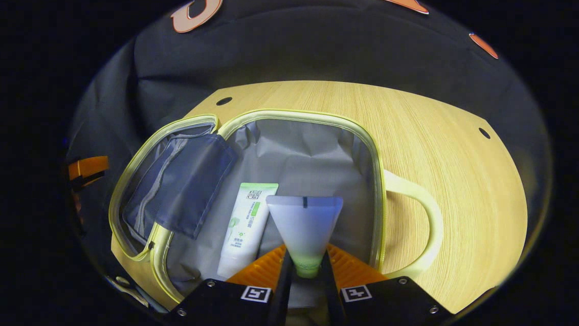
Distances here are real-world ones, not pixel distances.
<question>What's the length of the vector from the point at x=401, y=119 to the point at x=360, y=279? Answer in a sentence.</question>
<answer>The straight-line distance between the point at x=401, y=119 and the point at x=360, y=279 is 14.2 inches.</answer>
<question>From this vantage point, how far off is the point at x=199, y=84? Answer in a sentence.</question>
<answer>The camera is separated from the point at x=199, y=84 by 20.3 inches.</answer>
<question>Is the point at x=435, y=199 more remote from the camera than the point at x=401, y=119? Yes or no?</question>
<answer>no</answer>
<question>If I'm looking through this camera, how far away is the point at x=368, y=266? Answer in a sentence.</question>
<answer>The range from the camera to the point at x=368, y=266 is 3.2 inches.</answer>
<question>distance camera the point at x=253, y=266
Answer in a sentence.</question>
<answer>The z-distance from the camera to the point at x=253, y=266 is 3.6 inches.</answer>
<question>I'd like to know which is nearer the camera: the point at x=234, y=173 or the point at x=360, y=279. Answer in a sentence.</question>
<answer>Looking at the point at x=234, y=173 and the point at x=360, y=279, the camera sits closer to the point at x=360, y=279.</answer>
